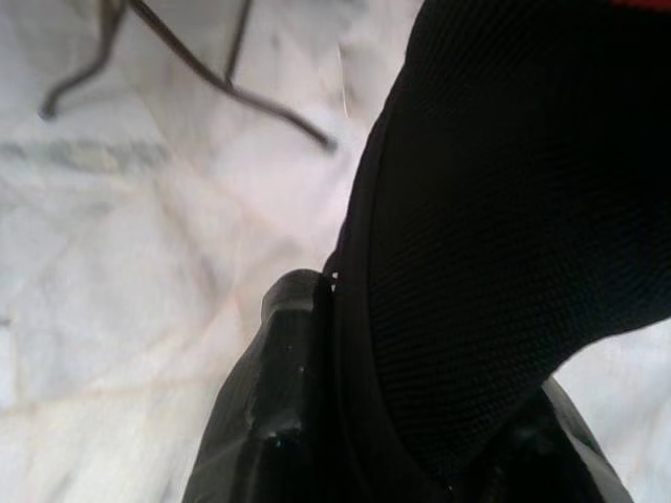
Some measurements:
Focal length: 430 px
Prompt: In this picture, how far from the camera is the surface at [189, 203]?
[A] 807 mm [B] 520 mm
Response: A

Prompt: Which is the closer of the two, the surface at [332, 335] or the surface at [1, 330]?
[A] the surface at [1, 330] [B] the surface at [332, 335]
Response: B

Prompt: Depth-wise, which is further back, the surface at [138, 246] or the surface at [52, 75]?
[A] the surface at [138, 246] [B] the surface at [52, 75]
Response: B

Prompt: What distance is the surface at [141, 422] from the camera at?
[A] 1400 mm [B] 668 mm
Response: B

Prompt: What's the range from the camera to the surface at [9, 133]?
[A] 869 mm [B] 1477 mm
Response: A

